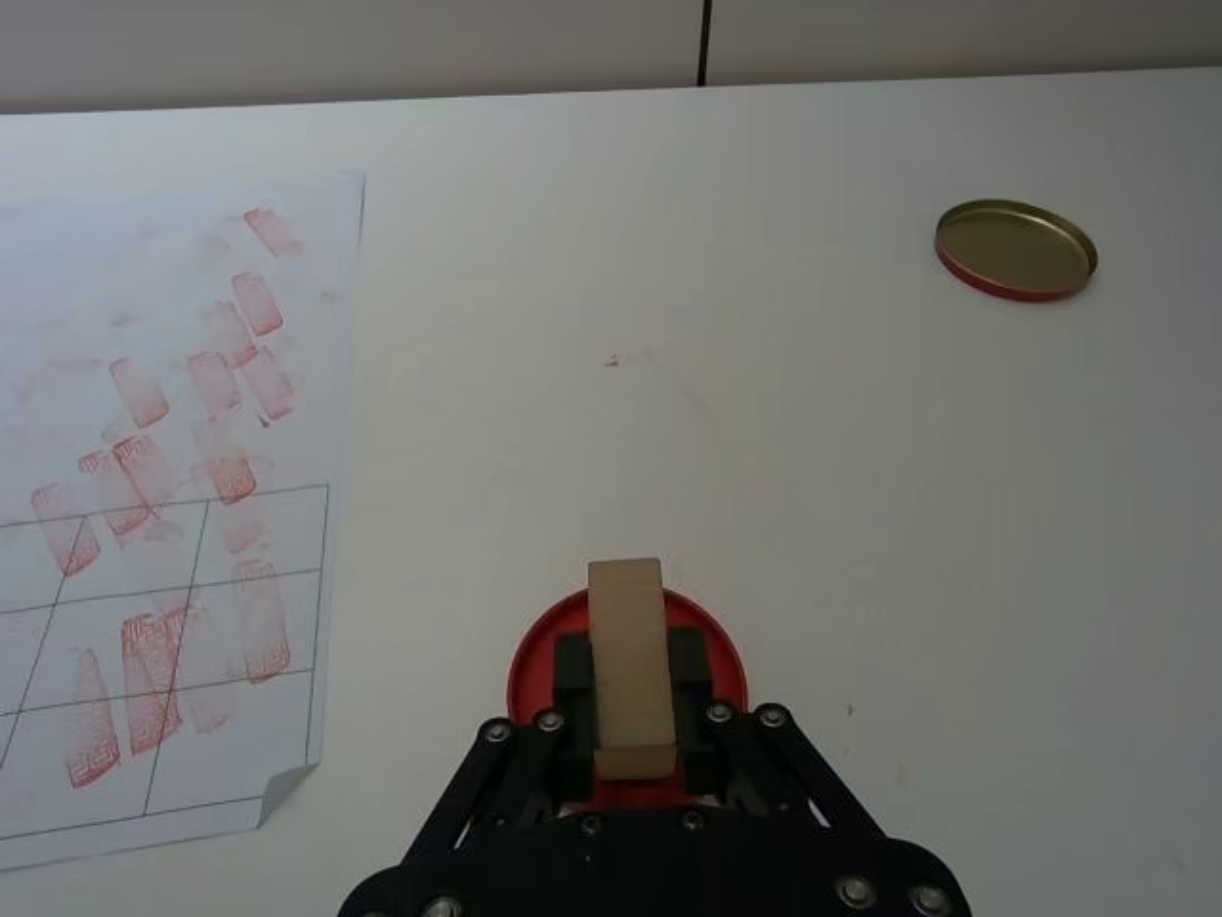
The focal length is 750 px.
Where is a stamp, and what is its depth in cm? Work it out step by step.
Position in the image: (631, 652)
Opposite edges: (594, 671), (668, 668)
Span in pixels = sqrt((668 - 594)^2 + (671 - 668)^2) = 74 px
Actual span: about 1.6 cm
Depth = focal length * actual span / span in pixels = 750 * 1.6 / 74 = 16.2 cm
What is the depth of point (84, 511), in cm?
25.1
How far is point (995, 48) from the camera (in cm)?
41.2
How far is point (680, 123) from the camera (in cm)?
38.5
